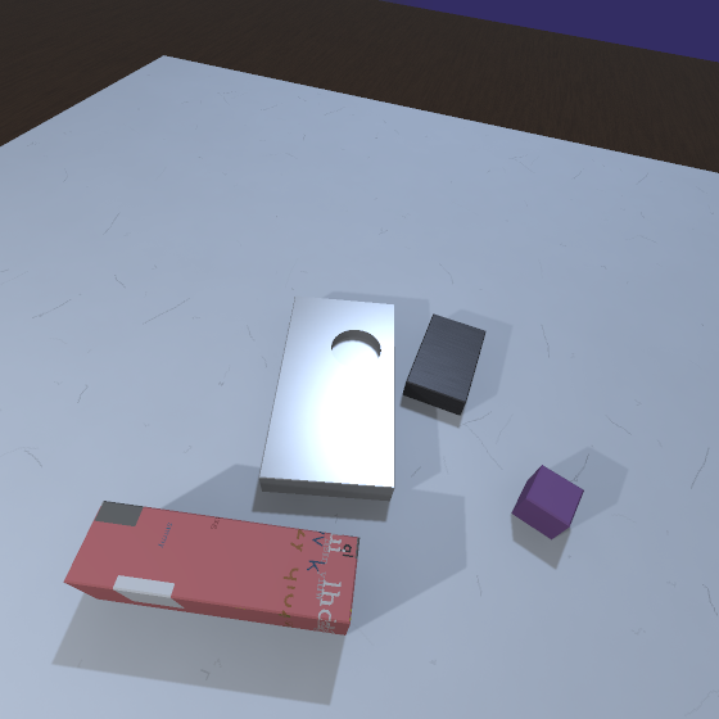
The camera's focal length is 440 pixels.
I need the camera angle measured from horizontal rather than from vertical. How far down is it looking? roughly 52 deg
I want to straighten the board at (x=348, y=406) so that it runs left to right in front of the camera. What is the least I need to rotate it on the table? roughly 87 deg
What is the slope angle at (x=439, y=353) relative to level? roughly 0 deg
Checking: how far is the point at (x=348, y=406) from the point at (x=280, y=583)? roughly 11 cm
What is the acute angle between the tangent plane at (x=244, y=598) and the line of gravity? roughly 89 deg
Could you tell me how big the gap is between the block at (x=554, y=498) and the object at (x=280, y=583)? roughly 10 cm
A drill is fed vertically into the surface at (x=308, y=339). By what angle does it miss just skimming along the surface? roughly 90 deg
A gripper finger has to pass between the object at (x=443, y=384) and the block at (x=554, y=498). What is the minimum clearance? roughly 6 cm
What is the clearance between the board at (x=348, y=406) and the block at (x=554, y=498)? roughly 7 cm
